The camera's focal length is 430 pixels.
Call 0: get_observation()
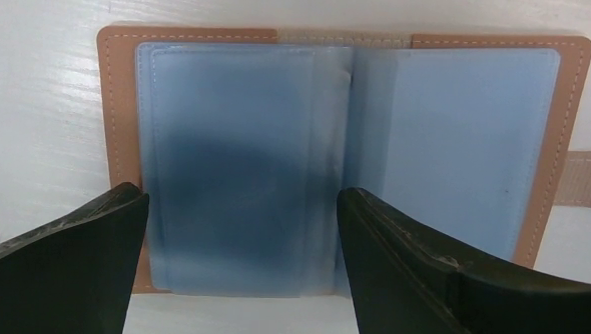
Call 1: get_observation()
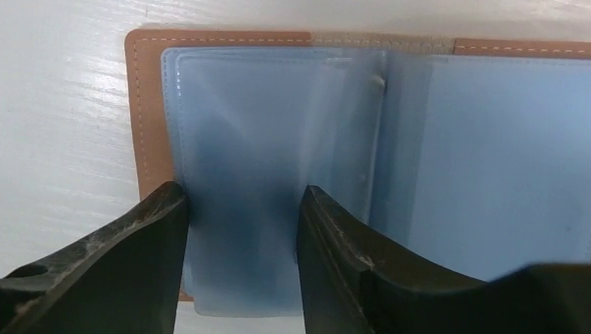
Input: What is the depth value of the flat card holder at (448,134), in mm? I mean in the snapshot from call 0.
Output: 158
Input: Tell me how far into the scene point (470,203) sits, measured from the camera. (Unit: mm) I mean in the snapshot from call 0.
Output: 170
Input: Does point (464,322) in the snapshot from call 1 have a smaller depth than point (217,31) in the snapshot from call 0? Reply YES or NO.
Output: YES
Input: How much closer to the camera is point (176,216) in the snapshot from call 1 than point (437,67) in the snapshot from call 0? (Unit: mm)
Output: 24
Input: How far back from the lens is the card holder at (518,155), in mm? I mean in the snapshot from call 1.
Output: 147
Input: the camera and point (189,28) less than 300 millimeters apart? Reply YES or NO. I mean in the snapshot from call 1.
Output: YES
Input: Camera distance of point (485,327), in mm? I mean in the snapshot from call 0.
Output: 64
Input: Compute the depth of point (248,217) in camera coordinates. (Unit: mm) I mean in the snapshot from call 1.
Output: 149
